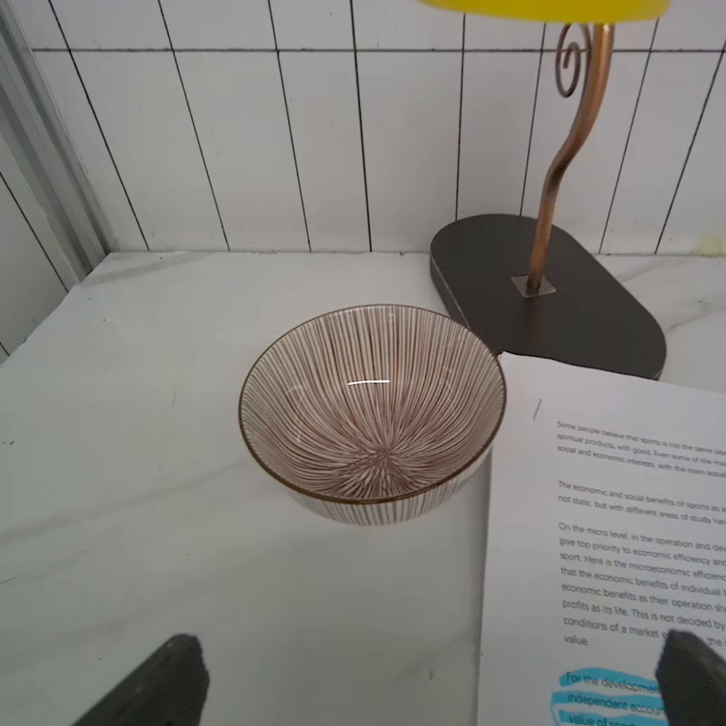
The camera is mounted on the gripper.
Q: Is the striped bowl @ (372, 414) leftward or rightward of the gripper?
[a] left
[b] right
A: a
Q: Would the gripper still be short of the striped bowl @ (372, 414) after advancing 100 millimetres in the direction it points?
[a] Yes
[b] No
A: a
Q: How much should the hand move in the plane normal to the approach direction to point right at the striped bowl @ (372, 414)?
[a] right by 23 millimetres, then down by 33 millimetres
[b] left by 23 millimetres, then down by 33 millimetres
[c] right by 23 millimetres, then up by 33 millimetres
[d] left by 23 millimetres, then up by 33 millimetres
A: b
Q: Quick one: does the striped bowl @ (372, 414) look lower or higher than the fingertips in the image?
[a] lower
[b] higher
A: b
